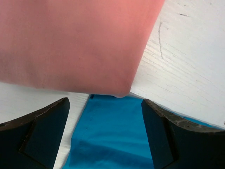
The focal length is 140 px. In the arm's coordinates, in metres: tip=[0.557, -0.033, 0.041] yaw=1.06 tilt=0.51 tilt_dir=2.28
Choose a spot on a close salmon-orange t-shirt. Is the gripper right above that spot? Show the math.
Close salmon-orange t-shirt: pixel (70, 45)
Going straight down, the gripper lands at: (102, 93)
Error right in the picture ≈ -0.028 m
Error up in the picture ≈ 0.060 m
Picture right, in the arm's axes = (cos(yaw), sin(yaw)) = (cos(1.06), sin(1.06)) = (0.489, 0.872)
Picture up, in the arm's axes = (-sin(yaw), cos(yaw)) = (-0.872, 0.489)
Move = error right · picture right + error up · picture up = -0.028 · (0.489, 0.872) + 0.060 · (-0.872, 0.489) = (-0.066, 0.005) m
New position = tip + move = (0.557, -0.033) + (-0.066, 0.005) = (0.491, -0.028) m
Distance to move = √((-0.066)² + 0.005²) = 0.066 m
Lined up (within 0.02 m)? 0.066 ≥ 0.02, so no
